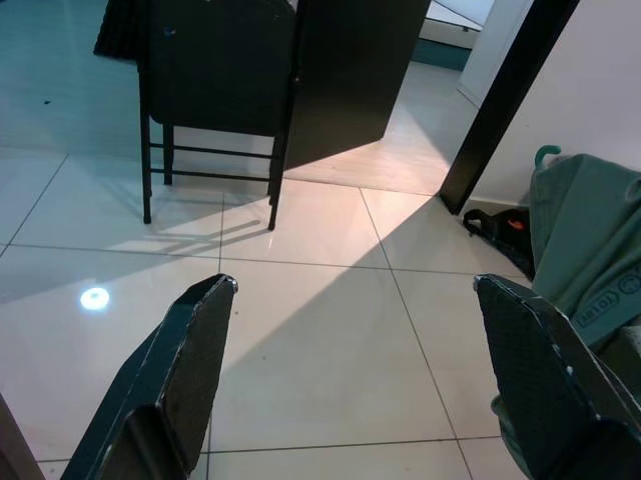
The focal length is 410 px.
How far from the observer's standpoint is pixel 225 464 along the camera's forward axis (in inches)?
30.22

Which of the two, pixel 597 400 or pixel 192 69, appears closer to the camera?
pixel 597 400

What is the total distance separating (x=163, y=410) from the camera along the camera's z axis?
68 mm

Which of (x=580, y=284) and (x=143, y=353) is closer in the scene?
(x=143, y=353)

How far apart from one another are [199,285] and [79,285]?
3.355ft

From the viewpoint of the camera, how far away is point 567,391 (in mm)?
71

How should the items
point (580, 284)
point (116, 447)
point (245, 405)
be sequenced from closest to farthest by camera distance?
point (116, 447), point (580, 284), point (245, 405)

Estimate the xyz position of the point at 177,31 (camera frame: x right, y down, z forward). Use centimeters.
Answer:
(-33.3, -47.7, 93.7)

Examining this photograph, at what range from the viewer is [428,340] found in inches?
42.95

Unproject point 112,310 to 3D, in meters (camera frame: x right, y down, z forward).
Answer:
(-0.481, 0.162, 0.935)

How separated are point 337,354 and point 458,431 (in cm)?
31.8

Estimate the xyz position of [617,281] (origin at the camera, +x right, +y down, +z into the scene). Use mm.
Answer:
(214, 31, 298)

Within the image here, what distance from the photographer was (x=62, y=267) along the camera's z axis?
3.244 ft

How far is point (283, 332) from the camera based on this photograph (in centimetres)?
100.1

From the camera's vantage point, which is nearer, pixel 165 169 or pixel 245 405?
pixel 245 405

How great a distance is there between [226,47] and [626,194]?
91.9 centimetres

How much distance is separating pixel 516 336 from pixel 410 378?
0.966 metres

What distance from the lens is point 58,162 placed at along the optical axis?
1.278m

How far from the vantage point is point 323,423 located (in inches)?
33.84

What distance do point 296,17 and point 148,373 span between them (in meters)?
1.091

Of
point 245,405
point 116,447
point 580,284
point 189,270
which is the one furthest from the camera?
point 189,270

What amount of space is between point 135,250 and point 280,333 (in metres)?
0.450

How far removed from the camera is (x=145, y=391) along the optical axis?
2.68 inches
